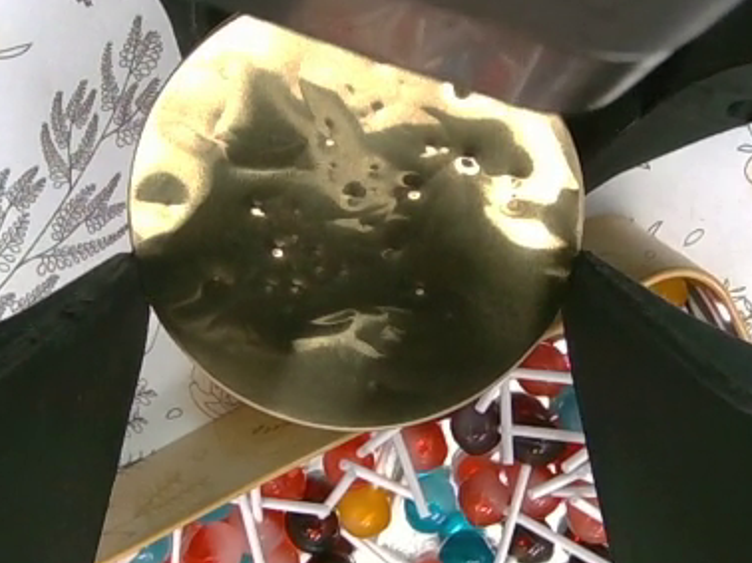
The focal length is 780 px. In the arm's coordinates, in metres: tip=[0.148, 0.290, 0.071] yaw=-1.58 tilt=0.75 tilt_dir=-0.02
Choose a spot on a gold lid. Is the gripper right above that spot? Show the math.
Gold lid: at (357, 231)
Spot straight below the gripper: (357, 272)
Gap right in the picture ≈ 0.000 m
Gap up in the picture ≈ 0.010 m
Picture right, in the arm's axes = (cos(yaw), sin(yaw)) = (cos(-1.58), sin(-1.58)) = (-0.009, -1.000)
Picture up, in the arm's axes = (-sin(yaw), cos(yaw)) = (1.000, -0.009)
Move = gap right * picture right + gap up * picture up = 0.000 * (-0.009, -1.000) + 0.010 * (1.000, -0.009) = (0.010, 0.000) m
Goal = tip + move = (0.148, 0.290) + (0.010, 0.000) = (0.158, 0.290) m
Distance to move = sqrt(0.010^2 + 0.000^2) = 0.010 m
Lined up (within 0.02 m)? 0.010 < 0.02, so yes
